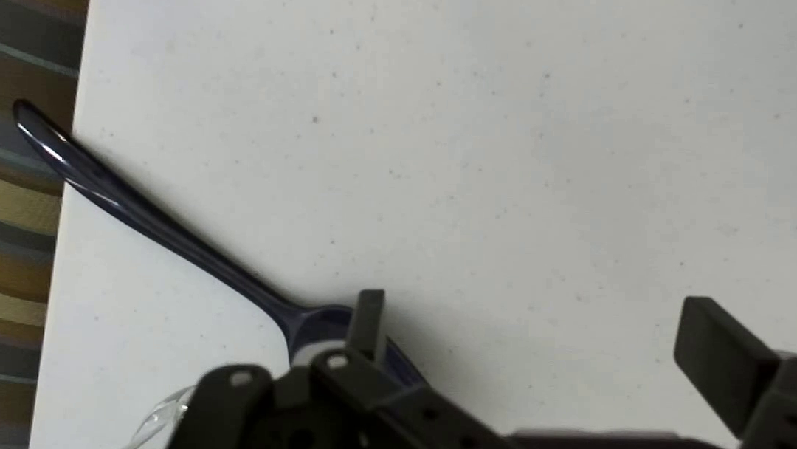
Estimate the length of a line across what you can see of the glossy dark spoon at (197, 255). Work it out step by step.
Actual size ~ 15.1 cm
Edges: (42, 157), (329, 340)
Size in pixels = sqrt((329 - 42)**2 + (340 - 157)**2) = 340 px
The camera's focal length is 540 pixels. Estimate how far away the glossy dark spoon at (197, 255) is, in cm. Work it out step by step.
Depth = focal length * actual size / size in pixels = 540 * 15.1 / 340 = 24.0 cm
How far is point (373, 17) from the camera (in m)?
0.198
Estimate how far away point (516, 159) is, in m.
0.201
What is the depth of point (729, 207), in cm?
19.2
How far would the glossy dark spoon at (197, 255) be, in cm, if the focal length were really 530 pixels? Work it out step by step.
Depth = focal length * actual size / size in pixels = 530 * 15.1 / 340 = 23.5 cm
